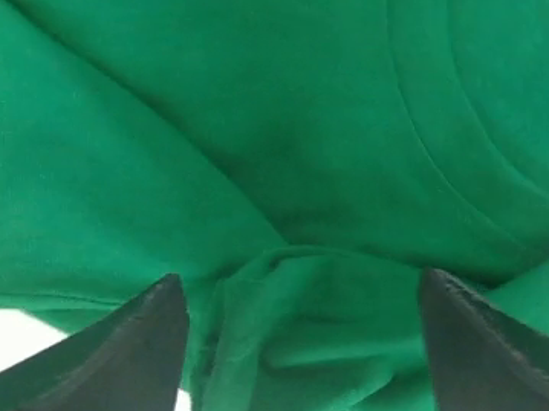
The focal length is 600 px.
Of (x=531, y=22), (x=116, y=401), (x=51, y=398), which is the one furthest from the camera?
(x=531, y=22)

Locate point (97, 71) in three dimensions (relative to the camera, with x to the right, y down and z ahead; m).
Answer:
(-0.052, -0.040, 0.180)

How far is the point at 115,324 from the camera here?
0.11m

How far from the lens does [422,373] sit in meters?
0.18

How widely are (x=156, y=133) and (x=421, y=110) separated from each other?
8.1cm

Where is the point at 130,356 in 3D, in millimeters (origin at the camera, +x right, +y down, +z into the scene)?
(-25, 26, 104)

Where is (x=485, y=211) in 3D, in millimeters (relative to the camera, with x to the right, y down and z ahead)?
(67, 2, 186)

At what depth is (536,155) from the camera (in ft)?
0.60

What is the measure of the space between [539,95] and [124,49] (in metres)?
0.13

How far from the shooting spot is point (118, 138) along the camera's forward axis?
7.14 inches

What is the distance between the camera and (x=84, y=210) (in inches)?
7.31

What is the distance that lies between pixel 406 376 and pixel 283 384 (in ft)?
0.13

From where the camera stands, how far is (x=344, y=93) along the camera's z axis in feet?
0.60

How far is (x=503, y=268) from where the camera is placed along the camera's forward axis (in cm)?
18.6

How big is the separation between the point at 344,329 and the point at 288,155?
0.06 meters

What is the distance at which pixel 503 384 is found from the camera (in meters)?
0.09

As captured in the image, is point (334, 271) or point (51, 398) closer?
point (51, 398)

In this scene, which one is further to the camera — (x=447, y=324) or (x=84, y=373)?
(x=447, y=324)

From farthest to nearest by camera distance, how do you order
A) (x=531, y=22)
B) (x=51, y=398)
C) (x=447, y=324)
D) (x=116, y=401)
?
(x=531, y=22) → (x=447, y=324) → (x=116, y=401) → (x=51, y=398)

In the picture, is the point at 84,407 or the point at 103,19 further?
the point at 103,19

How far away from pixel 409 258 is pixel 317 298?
0.108ft

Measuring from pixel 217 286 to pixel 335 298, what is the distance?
0.04 meters

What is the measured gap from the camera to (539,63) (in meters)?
0.18
